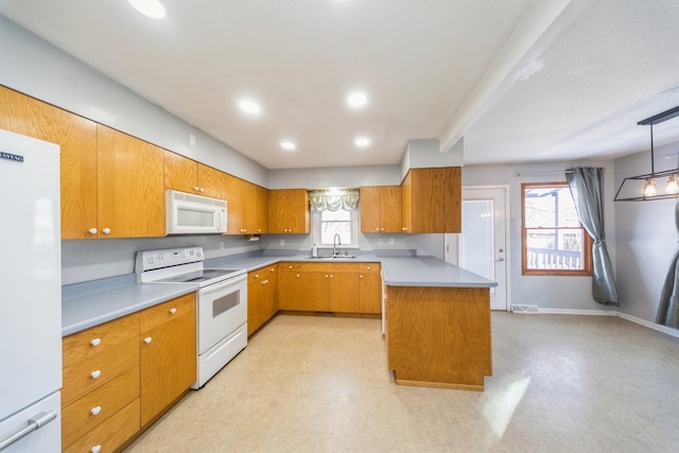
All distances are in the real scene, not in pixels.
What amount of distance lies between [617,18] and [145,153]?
3.20 meters

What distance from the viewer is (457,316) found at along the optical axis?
6.79 ft

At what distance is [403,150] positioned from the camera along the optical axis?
10.8 feet

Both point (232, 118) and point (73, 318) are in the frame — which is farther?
point (232, 118)

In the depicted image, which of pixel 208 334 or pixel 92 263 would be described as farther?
pixel 208 334

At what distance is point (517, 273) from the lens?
3994 millimetres

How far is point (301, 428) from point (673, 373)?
3.49 m

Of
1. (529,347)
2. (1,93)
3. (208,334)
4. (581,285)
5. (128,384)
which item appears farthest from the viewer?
(581,285)

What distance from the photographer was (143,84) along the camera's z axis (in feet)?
5.82

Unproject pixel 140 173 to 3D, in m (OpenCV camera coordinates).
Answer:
(-1.59, -0.42, 1.89)

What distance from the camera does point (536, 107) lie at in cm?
220

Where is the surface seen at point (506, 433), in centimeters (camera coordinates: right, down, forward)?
(115, 142, 162)

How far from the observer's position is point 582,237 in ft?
12.8

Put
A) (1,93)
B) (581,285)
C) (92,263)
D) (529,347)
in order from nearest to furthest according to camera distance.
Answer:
1. (1,93)
2. (92,263)
3. (529,347)
4. (581,285)

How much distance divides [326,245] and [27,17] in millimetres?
3753

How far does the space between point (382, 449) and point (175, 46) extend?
2.78 meters

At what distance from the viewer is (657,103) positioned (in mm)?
2105

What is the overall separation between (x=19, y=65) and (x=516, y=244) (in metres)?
5.57

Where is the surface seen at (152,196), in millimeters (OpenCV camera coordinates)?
(-1576, -250, 1988)

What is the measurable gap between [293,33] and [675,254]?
16.5 feet

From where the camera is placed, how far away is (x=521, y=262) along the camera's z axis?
3.99m

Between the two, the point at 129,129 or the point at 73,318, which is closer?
the point at 73,318

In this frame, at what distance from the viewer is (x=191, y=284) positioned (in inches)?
79.1
